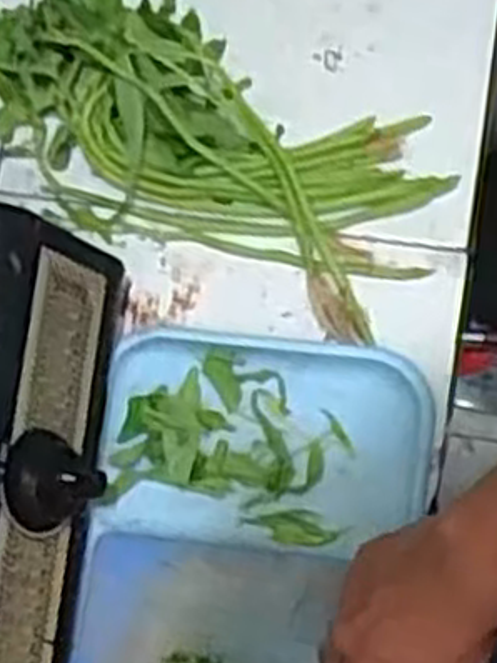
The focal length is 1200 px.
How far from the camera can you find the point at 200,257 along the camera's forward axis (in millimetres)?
745

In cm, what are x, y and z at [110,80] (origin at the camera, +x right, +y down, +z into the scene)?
(-8.0, -14.7, 74.1)

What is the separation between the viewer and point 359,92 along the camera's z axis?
775 mm

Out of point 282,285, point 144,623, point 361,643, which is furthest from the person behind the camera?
point 282,285

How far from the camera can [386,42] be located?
77.4 centimetres

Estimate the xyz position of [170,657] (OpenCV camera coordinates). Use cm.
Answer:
(-4.3, 18.1, 65.7)

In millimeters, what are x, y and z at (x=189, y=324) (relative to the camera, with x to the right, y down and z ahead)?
(-36, -4, 746)

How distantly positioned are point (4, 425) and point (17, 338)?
1.81 inches

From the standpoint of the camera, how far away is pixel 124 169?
753 mm

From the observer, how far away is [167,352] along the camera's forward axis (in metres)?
0.717

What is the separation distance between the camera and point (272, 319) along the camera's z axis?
2.426 feet

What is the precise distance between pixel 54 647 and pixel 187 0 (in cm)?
41.1

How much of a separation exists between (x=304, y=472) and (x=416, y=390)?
81mm

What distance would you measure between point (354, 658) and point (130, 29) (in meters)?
0.388

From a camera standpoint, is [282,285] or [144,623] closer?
[144,623]

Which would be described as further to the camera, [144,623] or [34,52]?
[34,52]

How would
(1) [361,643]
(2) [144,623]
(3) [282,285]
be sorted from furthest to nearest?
(3) [282,285] > (2) [144,623] > (1) [361,643]

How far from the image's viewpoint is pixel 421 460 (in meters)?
0.689

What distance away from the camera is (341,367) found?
27.71 inches

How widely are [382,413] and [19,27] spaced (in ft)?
1.084

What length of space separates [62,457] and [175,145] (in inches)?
8.35

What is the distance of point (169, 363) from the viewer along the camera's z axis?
0.718 meters
